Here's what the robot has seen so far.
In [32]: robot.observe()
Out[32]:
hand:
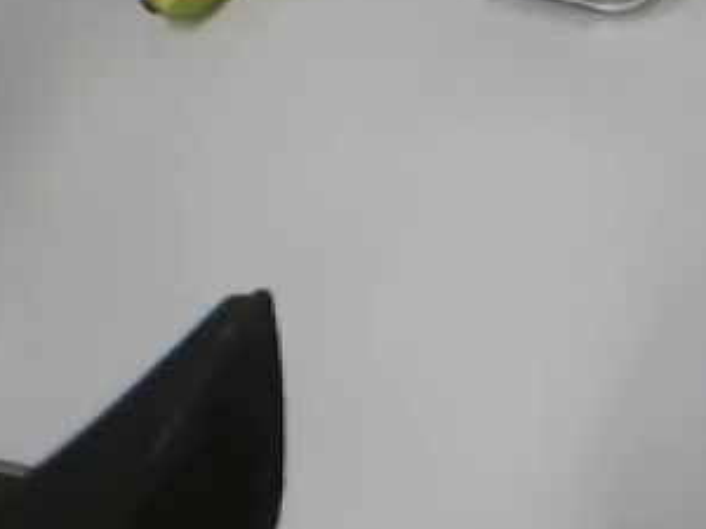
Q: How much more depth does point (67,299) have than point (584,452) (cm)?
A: 6.8
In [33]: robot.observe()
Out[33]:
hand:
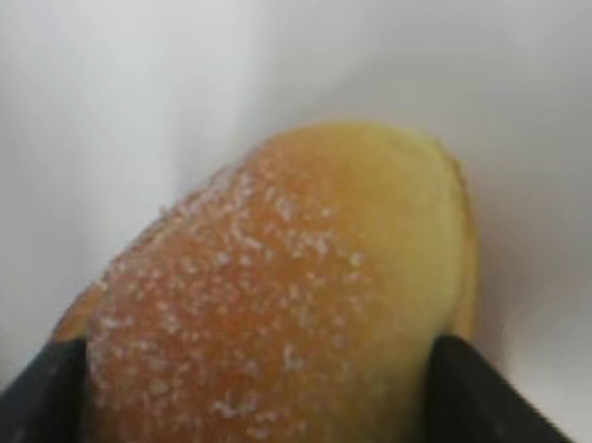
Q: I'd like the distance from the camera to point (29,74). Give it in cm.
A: 18.6
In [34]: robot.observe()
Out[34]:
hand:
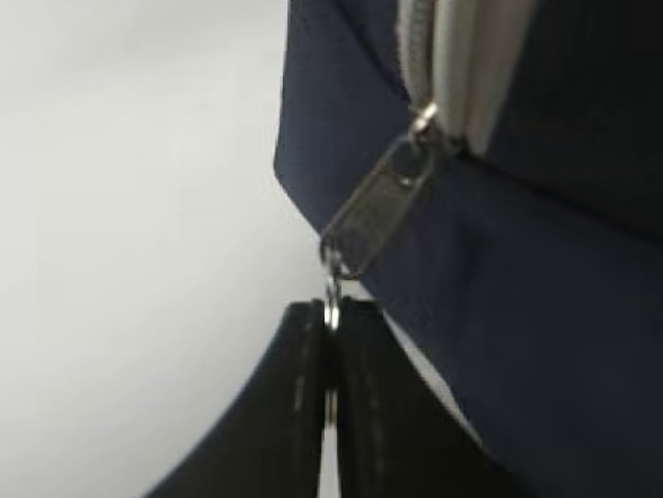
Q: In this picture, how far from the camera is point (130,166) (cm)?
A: 26.5
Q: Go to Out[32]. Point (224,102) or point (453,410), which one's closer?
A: point (453,410)
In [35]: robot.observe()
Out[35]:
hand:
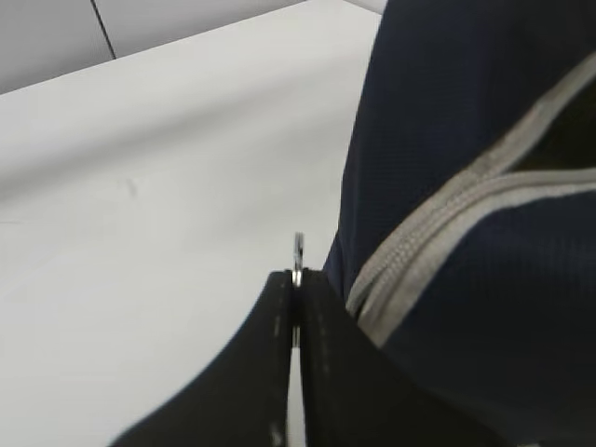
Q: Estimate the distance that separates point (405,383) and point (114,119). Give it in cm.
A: 54.4
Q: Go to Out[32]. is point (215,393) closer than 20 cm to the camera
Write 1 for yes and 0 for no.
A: 1
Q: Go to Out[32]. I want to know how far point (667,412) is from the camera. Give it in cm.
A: 35.0
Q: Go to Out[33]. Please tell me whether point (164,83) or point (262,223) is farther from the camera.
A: point (164,83)
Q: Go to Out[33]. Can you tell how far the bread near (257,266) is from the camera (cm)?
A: 10.7
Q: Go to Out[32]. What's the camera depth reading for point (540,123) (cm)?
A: 41.2
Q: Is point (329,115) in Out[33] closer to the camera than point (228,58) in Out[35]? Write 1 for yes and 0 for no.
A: 1
